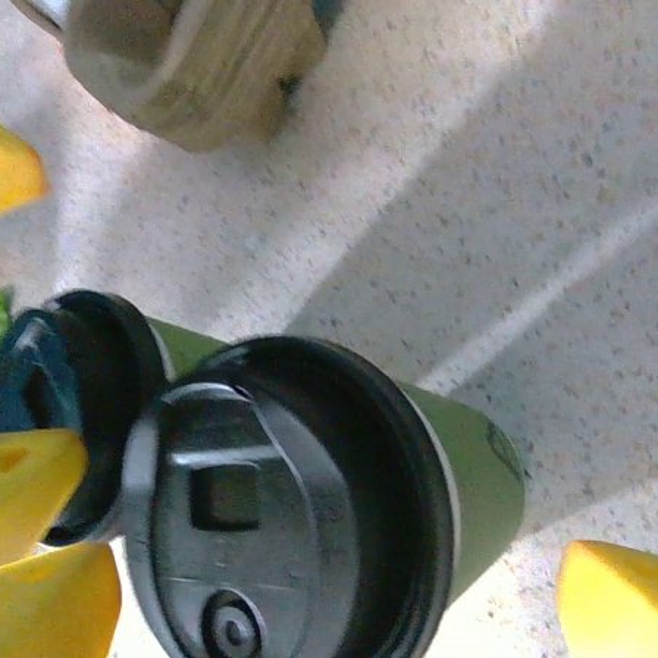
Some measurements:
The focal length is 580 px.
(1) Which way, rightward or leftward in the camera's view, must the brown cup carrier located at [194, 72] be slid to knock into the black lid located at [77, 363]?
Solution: leftward
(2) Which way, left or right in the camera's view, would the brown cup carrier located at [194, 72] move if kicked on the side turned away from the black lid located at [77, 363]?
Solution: left
